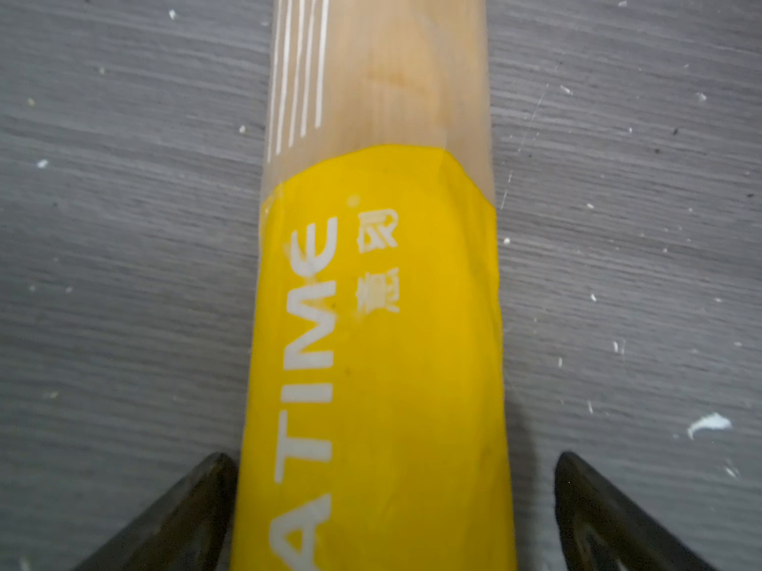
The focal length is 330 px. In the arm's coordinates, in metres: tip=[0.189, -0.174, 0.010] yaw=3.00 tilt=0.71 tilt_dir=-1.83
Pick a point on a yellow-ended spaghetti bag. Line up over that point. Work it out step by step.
Yellow-ended spaghetti bag: at (374, 493)
Where the gripper would land: (386, 475)
Offset right in the image ~ -0.006 m
Offset up in the image ~ 0.006 m, after correcting for the viewing angle (in raw pixels, the point is below the landing spot)
Image right, in the arm's axes = (cos(yaw), sin(yaw)) = (cos(3.00), sin(3.00)) = (-0.990, 0.141)
Image up, in the arm's axes = (-sin(yaw), cos(yaw)) = (-0.141, -0.990)
Move = offset right * image right + offset up * image up = -0.006 * (-0.990, 0.141) + 0.006 * (-0.141, -0.990) = (0.005, -0.007) m
Goal = tip + move = (0.189, -0.174) + (0.005, -0.007) = (0.194, -0.181) m
Length of the move = sqrt(0.005**2 + (-0.007)**2) = 0.009 m
Lined up to begin with (within 0.02 m)? 0.009 < 0.02, so yes
